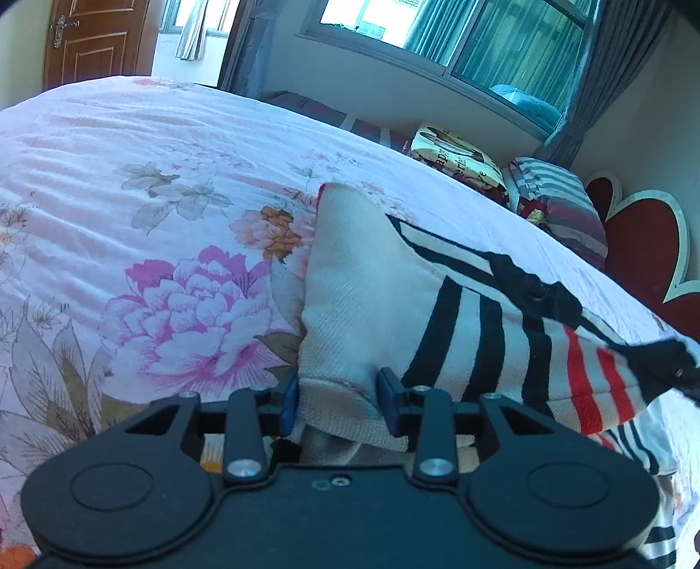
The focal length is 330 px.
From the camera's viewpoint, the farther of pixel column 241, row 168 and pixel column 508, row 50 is pixel column 508, row 50.
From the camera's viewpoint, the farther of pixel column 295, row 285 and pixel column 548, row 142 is pixel column 548, row 142.
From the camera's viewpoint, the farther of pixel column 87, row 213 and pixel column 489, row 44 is pixel column 489, row 44.
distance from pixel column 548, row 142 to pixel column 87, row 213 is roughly two hundred nineteen centimetres
